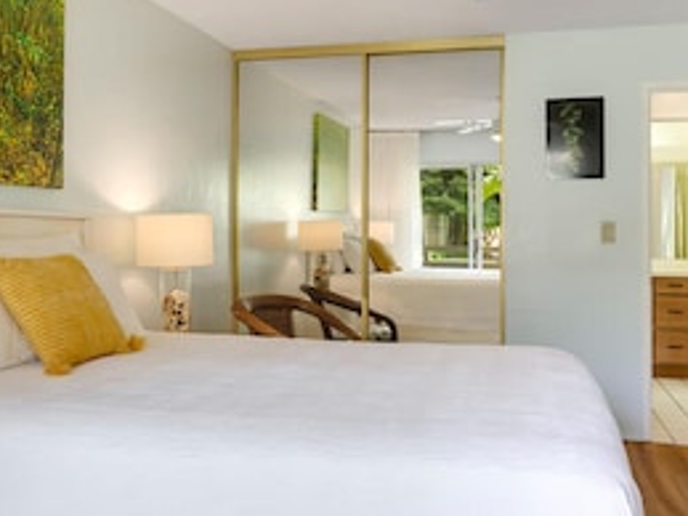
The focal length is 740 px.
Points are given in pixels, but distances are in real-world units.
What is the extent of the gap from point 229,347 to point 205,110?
7.32 feet

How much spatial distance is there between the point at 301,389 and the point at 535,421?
646mm

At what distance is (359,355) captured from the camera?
2.56 meters

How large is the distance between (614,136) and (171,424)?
3.59 metres

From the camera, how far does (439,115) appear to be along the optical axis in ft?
15.8

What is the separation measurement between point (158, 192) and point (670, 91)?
304cm

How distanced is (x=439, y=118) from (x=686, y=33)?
1502mm

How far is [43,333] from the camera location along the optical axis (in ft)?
7.00

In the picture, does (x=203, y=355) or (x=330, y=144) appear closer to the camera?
(x=203, y=355)

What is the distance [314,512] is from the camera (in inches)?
54.5

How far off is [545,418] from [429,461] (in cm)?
39

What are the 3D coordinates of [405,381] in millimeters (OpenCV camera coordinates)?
(172, 355, 2091)

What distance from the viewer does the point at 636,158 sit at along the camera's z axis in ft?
14.3

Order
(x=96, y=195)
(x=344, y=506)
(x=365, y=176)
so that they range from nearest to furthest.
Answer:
(x=344, y=506), (x=96, y=195), (x=365, y=176)

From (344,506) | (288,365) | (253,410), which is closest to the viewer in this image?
(344,506)

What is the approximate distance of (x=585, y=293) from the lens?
4.42 m

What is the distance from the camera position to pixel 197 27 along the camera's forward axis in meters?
4.40

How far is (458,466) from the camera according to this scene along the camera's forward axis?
53.3 inches

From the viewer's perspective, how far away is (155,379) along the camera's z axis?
2057 mm

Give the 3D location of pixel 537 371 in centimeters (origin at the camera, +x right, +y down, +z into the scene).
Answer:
(59, 35, 225)

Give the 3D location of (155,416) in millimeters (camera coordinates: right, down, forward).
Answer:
(-420, 352, 1618)

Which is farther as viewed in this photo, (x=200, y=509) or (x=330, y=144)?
(x=330, y=144)

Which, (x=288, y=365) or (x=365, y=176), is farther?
(x=365, y=176)
